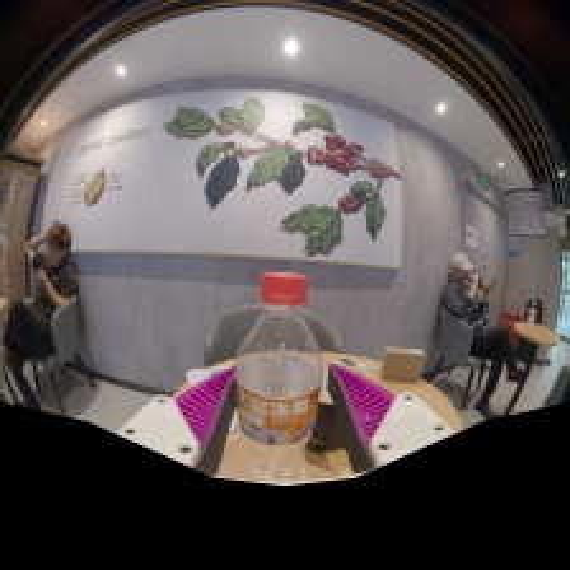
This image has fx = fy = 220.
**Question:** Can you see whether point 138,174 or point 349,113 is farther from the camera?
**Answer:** Point 349,113

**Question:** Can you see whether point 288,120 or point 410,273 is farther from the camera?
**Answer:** Point 410,273

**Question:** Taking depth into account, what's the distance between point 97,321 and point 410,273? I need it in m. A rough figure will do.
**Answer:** ~2.37 m

